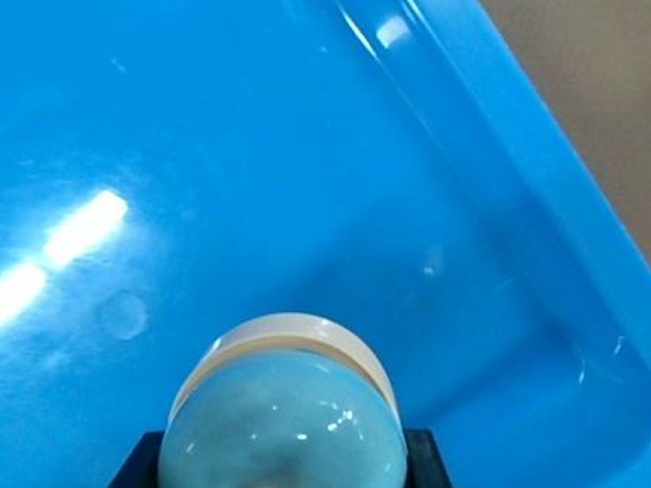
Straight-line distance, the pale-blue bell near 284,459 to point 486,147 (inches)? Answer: It's about 3.7 inches.
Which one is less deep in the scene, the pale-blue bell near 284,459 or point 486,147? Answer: The pale-blue bell near 284,459 is in front.
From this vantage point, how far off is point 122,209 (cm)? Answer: Looks like 18.7 centimeters.
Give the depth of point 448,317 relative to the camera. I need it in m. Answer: Roughly 0.190 meters.
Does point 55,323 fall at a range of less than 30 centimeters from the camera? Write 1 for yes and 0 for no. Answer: 1
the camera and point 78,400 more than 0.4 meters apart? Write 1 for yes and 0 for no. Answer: 0
